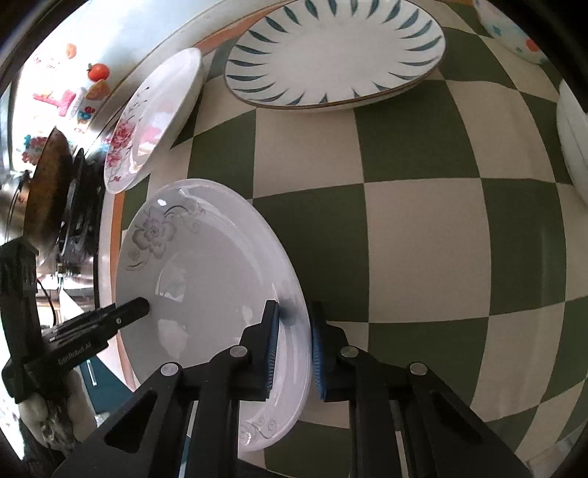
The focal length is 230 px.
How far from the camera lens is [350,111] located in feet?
0.409

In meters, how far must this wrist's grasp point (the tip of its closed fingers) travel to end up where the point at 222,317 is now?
0.058

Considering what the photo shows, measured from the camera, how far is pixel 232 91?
0.417ft

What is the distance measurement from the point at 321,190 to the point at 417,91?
9.8cm

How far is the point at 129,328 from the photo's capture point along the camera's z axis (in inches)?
6.43

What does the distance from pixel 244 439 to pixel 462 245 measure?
6.83 inches

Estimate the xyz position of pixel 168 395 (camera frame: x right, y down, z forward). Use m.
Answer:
(-0.039, 0.046, 0.053)

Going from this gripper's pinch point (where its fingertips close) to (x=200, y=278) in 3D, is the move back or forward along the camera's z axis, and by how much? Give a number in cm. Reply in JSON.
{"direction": "forward", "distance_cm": 3.1}

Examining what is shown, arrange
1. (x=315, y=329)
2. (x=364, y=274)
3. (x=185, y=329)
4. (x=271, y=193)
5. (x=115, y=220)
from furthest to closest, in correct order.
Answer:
(x=115, y=220), (x=185, y=329), (x=271, y=193), (x=364, y=274), (x=315, y=329)

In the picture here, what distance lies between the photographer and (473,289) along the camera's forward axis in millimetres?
91

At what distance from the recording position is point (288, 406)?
0.100 m

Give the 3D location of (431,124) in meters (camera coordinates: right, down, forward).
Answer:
(0.084, -0.075, 0.104)

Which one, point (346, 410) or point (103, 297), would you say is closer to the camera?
point (346, 410)

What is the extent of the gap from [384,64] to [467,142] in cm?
8.4

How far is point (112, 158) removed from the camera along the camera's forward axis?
0.739 feet

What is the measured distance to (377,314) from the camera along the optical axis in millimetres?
112

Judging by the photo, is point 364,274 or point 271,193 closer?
point 364,274

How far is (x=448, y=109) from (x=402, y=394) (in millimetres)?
156

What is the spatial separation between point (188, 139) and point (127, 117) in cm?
17.8

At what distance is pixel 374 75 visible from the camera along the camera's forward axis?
0.118 meters

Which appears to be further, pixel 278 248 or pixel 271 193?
pixel 271 193

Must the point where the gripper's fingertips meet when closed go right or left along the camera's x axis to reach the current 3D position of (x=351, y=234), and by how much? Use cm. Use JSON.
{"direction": "right", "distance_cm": 3.1}

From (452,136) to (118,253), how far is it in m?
0.356

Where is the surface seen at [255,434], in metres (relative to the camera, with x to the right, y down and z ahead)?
(-0.023, 0.115, 0.104)

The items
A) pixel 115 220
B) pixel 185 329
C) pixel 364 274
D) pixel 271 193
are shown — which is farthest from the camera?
pixel 115 220

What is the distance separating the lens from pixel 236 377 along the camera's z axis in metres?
0.067

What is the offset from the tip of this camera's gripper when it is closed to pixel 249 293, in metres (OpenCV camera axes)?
(-0.029, -0.008, 0.013)
